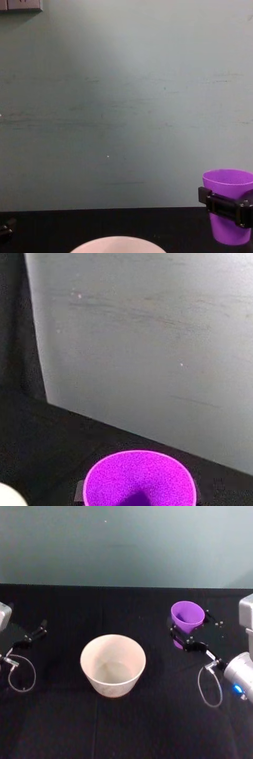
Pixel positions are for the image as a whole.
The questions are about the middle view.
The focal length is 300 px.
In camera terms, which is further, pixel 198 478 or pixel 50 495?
pixel 198 478

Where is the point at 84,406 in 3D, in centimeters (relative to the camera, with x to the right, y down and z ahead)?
(-13.9, 8.9, 97.3)

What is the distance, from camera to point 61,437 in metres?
0.49

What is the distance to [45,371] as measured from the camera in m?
1.01

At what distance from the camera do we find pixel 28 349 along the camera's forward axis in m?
0.87

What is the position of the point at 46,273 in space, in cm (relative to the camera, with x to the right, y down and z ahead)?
(-24.1, -31.8, 88.5)

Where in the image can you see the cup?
(139,498)

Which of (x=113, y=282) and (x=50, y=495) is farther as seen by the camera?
(x=113, y=282)

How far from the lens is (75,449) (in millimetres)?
465

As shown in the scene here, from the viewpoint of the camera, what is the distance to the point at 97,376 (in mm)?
902

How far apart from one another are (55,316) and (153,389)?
381mm

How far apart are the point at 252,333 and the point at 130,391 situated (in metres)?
0.36

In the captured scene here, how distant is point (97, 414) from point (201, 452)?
33.9 cm

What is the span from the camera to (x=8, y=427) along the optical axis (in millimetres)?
518

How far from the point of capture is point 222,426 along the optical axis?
752 mm

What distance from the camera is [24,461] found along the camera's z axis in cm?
43.7

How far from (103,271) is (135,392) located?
1.124 ft
